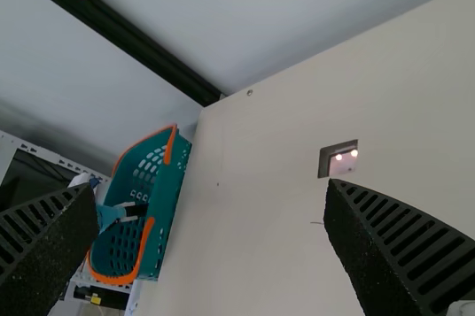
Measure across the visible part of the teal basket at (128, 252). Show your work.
Physical size ~ 38.2 cm
Edge pixels: (119, 284), (157, 133)
Size in pixels = sqrt((157 - 119)**2 + (284 - 133)**2) = 156 px
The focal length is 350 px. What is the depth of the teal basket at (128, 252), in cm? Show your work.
Depth = focal length * physical size / size in pixels = 350 * 38.2 / 156 = 85.7 cm
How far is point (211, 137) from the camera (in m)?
0.77
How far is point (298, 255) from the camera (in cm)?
49.2
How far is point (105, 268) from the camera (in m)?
0.86
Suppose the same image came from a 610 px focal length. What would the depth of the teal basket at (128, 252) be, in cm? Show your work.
Depth = focal length * physical size / size in pixels = 610 * 38.2 / 156 = 149.4 cm
